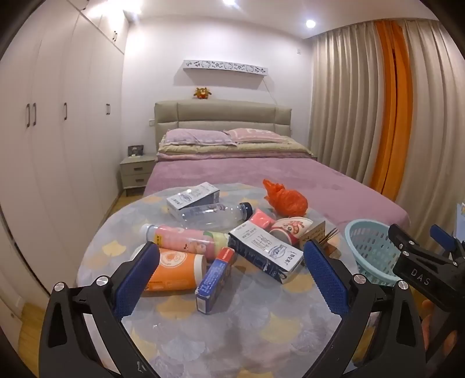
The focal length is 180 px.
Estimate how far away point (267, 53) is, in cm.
204.7
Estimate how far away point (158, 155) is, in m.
1.537
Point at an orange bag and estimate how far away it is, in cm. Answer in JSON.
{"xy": [288, 202], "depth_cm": 40.1}
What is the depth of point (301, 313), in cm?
20.5
